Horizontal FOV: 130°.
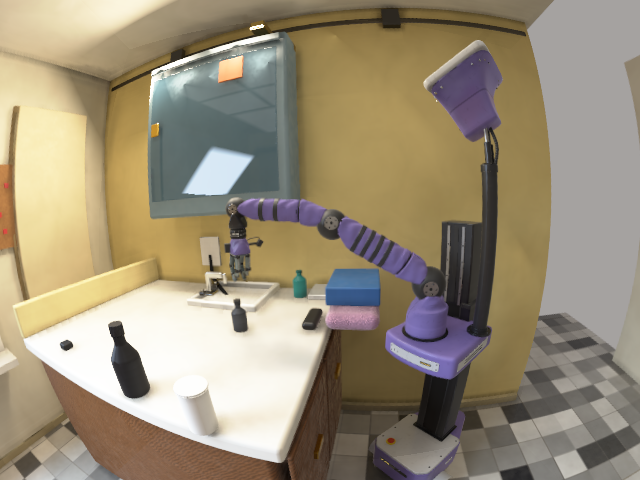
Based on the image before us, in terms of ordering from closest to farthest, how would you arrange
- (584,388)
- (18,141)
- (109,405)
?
(109,405)
(18,141)
(584,388)

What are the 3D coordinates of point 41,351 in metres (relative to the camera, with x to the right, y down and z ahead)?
(-1.138, 0.455, 0.680)

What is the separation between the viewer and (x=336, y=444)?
132.1 centimetres

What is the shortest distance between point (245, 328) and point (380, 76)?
54.94 inches

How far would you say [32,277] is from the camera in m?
1.07

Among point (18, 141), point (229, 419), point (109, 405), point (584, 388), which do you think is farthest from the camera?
point (584, 388)

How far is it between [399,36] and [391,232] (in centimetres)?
111.7

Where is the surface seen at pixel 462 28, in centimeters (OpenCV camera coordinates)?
(82.5, -122.4, 116.0)

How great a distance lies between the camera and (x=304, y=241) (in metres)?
1.53

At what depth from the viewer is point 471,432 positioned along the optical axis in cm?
124.0

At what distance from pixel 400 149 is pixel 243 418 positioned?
133.9cm

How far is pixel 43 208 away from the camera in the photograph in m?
1.17

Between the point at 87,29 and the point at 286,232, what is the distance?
1.80 metres

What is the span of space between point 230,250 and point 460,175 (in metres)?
1.17

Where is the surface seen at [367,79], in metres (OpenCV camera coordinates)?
(0.254, -0.860, 1.328)

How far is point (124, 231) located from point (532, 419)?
3.15 m

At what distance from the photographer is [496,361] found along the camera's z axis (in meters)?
1.43

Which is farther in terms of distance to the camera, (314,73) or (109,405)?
(314,73)

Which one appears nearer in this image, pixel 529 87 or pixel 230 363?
pixel 230 363

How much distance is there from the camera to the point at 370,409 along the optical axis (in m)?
1.59

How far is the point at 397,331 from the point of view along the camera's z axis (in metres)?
0.91

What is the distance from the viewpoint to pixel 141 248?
5.821 feet
